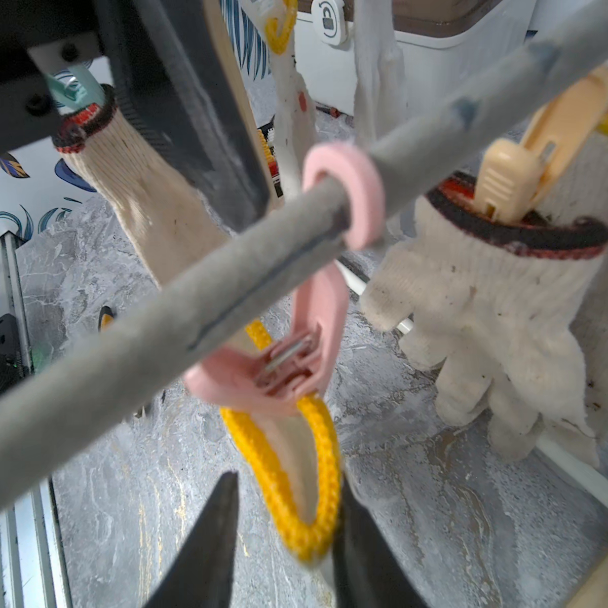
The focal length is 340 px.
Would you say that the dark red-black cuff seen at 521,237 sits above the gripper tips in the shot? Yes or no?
Yes.

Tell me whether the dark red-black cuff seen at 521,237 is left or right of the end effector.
I'd say right.

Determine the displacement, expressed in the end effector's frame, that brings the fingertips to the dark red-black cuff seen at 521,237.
Move 79 mm right, 53 mm up and 50 mm forward.

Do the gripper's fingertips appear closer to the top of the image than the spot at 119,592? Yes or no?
Yes.

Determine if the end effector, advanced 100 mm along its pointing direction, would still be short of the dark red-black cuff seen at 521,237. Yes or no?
No.

